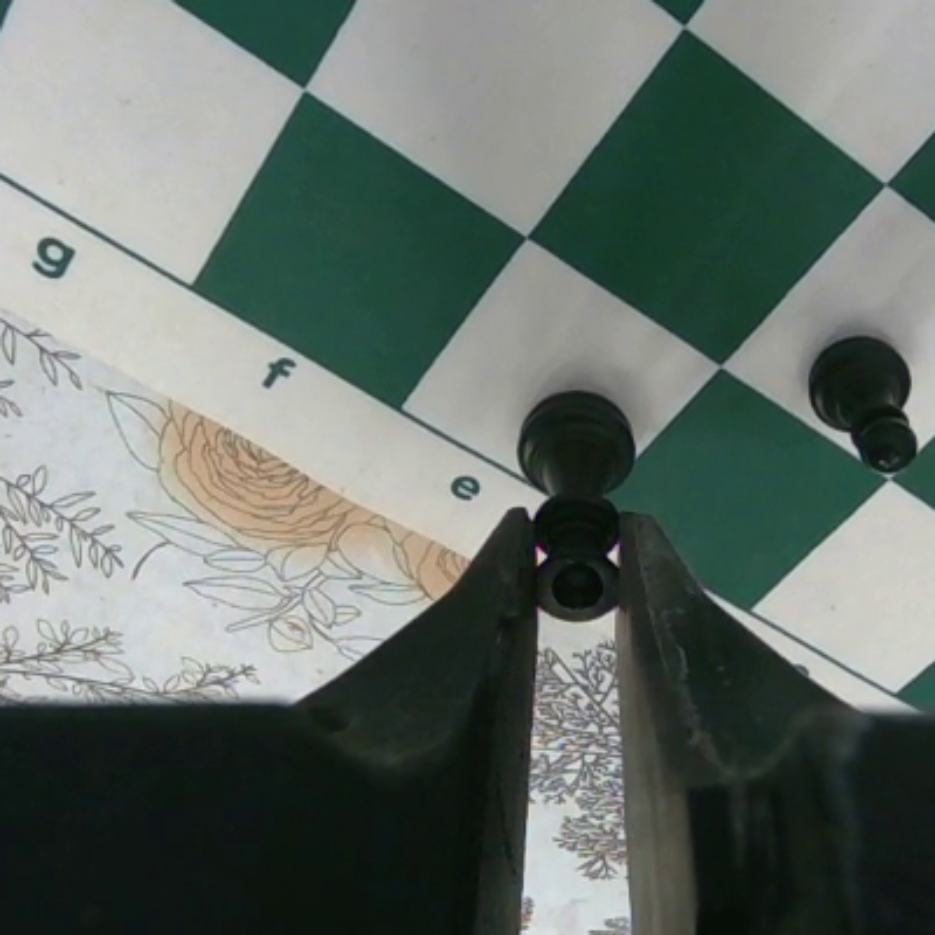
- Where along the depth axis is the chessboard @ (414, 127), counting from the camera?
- Roughly 14.2 cm from the viewpoint.
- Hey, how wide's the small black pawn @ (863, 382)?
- It's about 1.4 cm across.
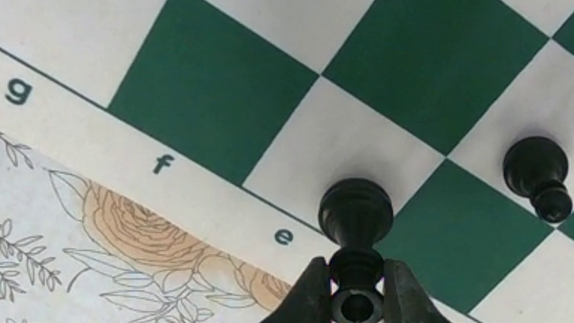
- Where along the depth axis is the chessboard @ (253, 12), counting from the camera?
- Roughly 14.2 cm from the viewpoint.
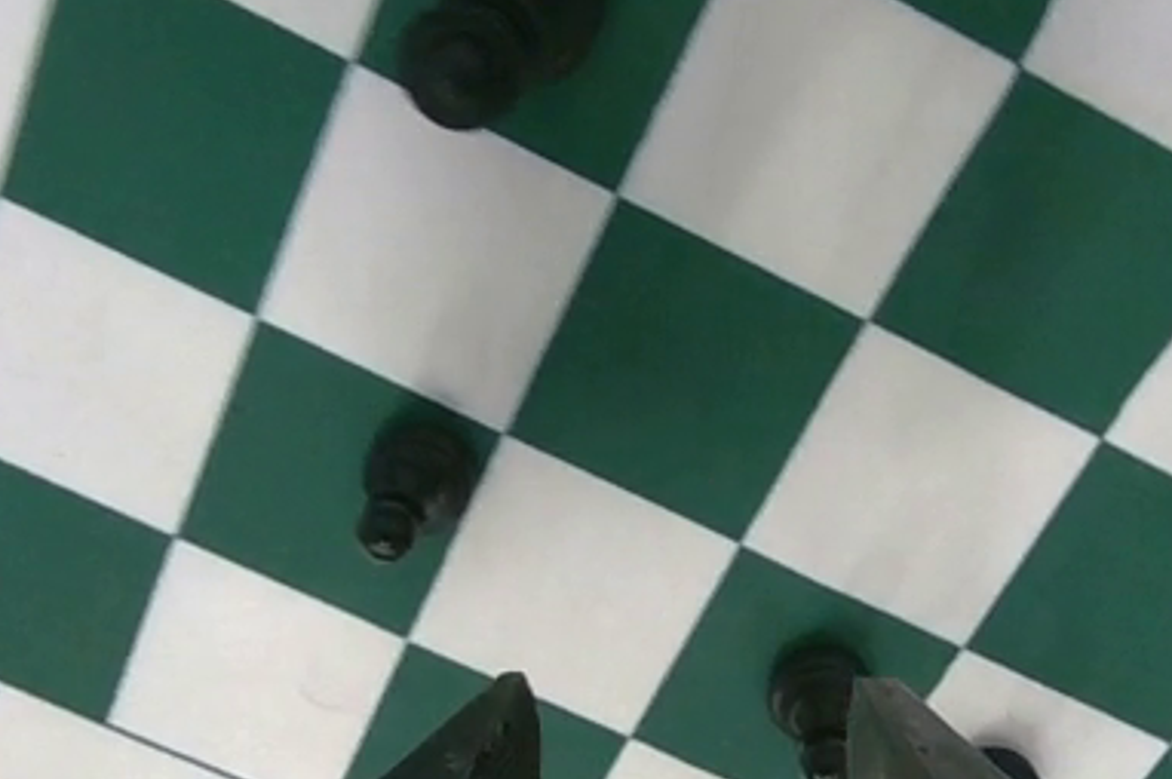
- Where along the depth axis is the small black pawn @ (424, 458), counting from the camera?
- Roughly 18.2 cm from the viewpoint.
